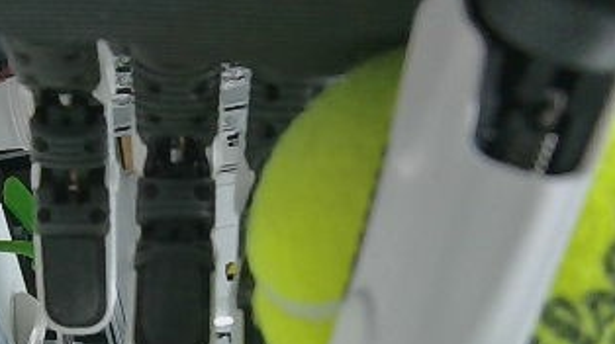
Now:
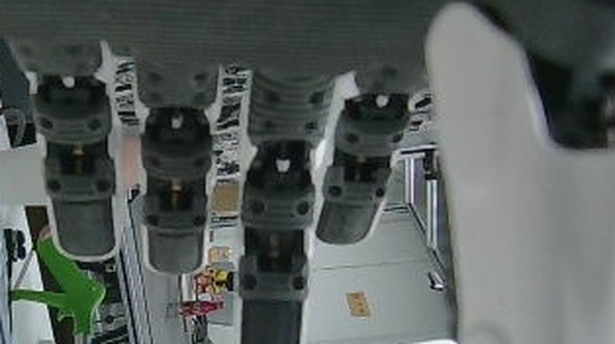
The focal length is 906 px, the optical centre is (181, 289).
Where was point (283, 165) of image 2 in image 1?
moved
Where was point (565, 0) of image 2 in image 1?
on the gripper
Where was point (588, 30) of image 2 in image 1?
on the gripper
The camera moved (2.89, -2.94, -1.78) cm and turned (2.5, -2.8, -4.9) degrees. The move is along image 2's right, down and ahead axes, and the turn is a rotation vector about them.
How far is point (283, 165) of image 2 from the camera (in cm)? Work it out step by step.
Same point in image 1: it moved, so can't triangulate
Estimated depth ≈ 19.4 cm
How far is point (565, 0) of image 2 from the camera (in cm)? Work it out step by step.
Same point in image 1: it moves with the camera, so can't triangulate
Estimated depth ≈ 6.9 cm
